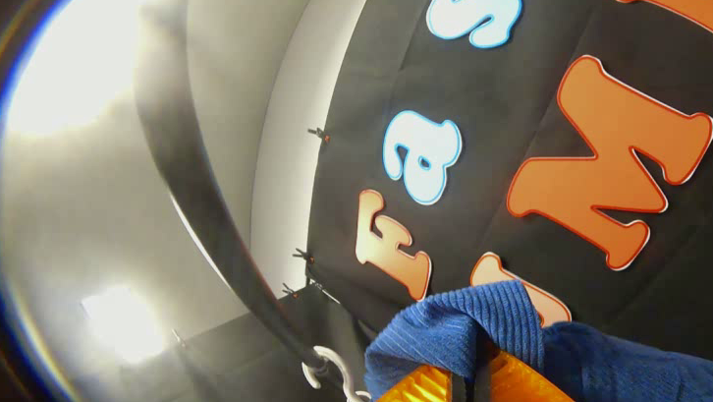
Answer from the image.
When pixel (383, 322) and the blue jacket seen at (656, 398) are compared by distance to the camera, the closer is the blue jacket seen at (656, 398).
Seen from the camera, the rail seen at (206, 171) lies at a depth of 10.5 cm.
In this image, the depth of pixel (538, 365) is roughly 10.2 cm.
